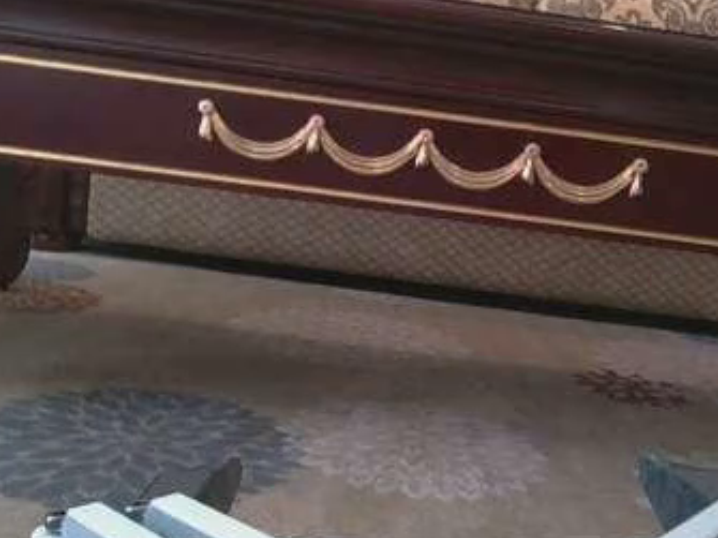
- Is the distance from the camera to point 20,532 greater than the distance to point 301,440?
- no
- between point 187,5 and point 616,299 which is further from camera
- point 616,299
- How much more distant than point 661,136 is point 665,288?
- 1.154 m
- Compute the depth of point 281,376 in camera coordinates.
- 1.268 m
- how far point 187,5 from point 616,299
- 1.458 m
